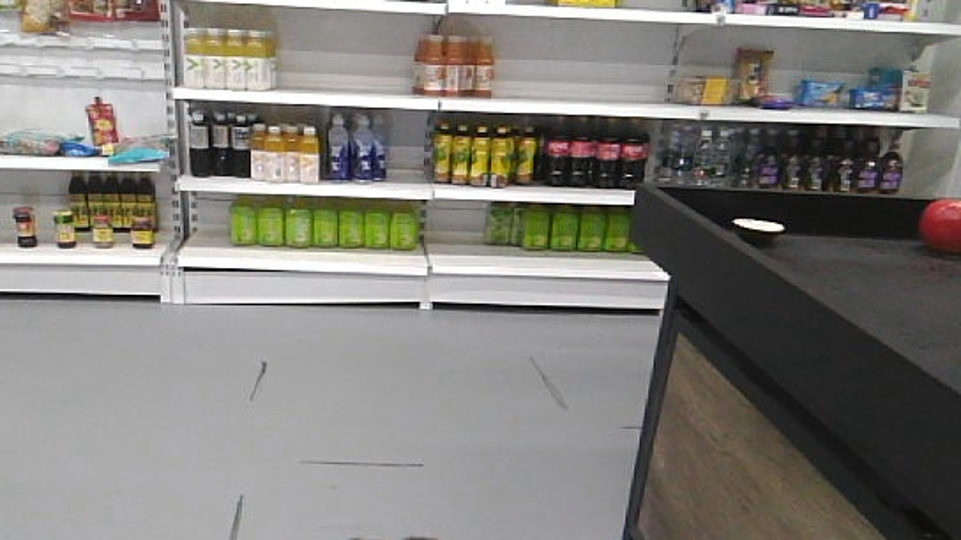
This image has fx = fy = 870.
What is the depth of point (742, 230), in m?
1.42
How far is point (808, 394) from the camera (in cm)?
96.8
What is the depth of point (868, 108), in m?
3.21
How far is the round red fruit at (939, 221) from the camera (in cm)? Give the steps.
Real span ≈ 9.2 cm
Edge pixels: (939, 198), (939, 253)
Span in the image = 253 − 198 = 55 px
Distance from the camera = focal length × real span / span in the image = 870 × 9.2 / 55 = 145.5 cm
